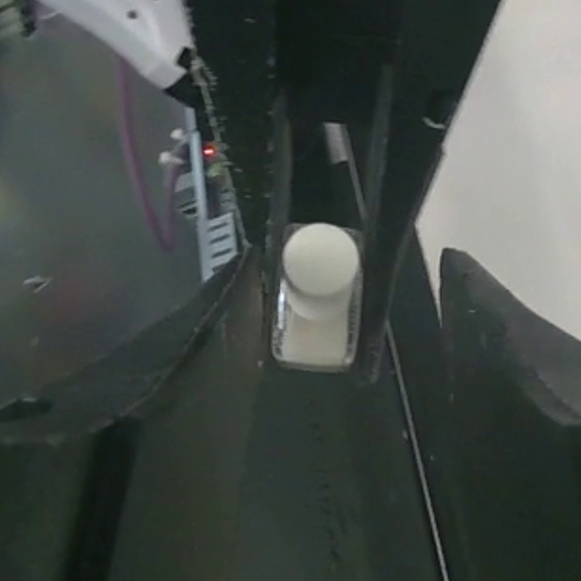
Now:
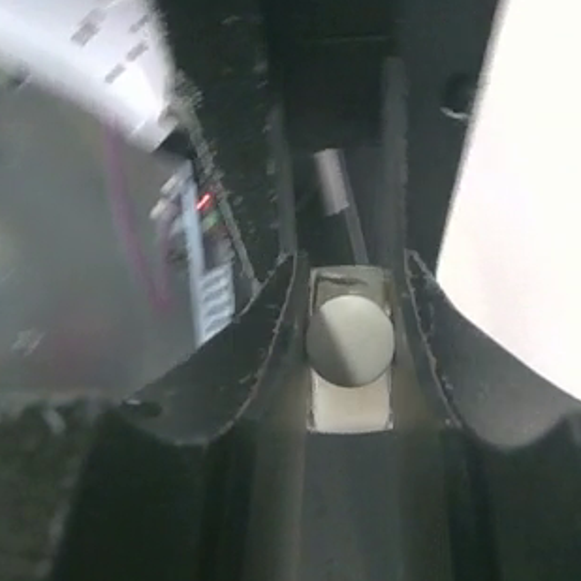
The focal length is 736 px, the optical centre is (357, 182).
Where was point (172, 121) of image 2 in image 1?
[188, 65]
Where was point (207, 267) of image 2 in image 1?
[212, 215]
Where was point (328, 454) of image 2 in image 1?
[327, 392]
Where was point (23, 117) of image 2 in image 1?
[32, 70]
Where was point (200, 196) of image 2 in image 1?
[206, 148]
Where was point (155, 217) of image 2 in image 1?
[163, 162]
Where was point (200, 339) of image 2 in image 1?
[204, 283]
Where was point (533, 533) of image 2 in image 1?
on the gripper
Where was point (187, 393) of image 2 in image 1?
on the gripper
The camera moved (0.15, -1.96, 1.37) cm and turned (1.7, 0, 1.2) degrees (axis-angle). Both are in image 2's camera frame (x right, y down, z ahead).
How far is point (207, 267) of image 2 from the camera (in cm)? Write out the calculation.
Same point in image 1: (212, 215)
Lens distortion: small
With the camera's turn undone = (212, 215) rotated by (-1.7, 0, -1.2) degrees = (213, 240)
Shift in y = 240 − 267 = -27 px
Pixels from centre = 240 − 182 = 58 px
Depth = (focal length × move down − pixels from centre × move ahead) / shift = (736 × (-1.96) − 58 × 1.37) / (-27) = (-1442.56 − 79.46) / (-27) = -1522.02 / (-27) = 56.4 cm
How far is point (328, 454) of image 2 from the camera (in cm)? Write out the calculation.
Same point in image 1: (327, 392)
Lens distortion: small
With the camera's turn undone = (327, 392) rotated by (-1.7, 0, -1.2) degrees = (331, 416)
Shift in y = 416 − 454 = -38 px
Pixels from centre = 416 − 182 = 234 px
Depth = (focal length × move down − pixels from centre × move ahead) / shift = (736 × (-1.96) − 234 × 1.37) / (-38) = (-1442.56 − 320.58) / (-38) = -1763.14 / (-38) = 46.4 cm
